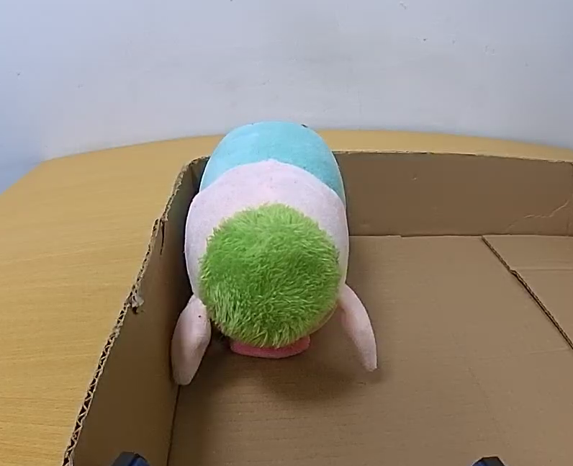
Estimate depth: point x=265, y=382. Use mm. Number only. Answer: 227
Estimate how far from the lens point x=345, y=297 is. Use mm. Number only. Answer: 218
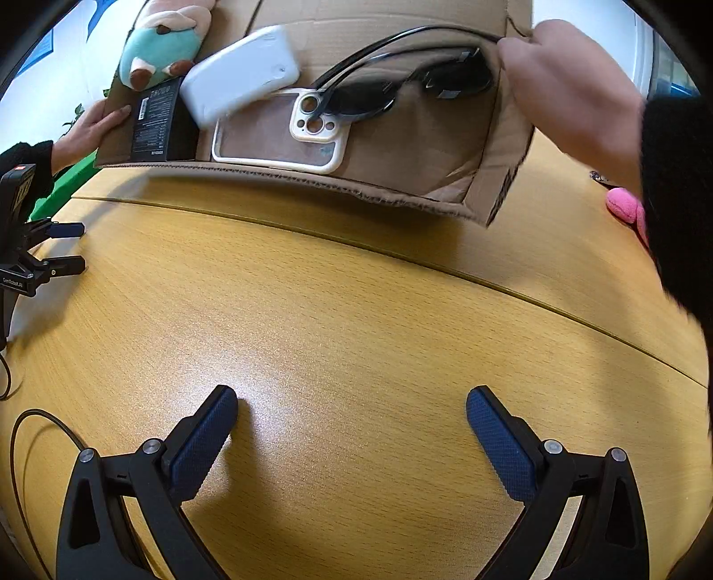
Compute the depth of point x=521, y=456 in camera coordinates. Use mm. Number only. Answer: 61
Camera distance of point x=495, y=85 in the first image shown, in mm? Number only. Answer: 803
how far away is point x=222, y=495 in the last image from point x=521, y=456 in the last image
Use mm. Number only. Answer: 121
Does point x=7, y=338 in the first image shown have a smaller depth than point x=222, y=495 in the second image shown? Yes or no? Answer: No.
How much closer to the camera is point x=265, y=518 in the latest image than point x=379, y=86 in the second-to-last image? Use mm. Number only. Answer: 712
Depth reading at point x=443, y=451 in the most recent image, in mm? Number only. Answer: 107
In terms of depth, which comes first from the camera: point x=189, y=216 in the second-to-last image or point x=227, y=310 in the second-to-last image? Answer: point x=227, y=310 in the second-to-last image
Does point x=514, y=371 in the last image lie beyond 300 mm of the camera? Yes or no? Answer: No.
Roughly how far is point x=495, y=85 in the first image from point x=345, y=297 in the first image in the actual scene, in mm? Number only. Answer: 783
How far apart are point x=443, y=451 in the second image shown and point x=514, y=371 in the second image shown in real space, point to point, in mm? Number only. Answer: 60
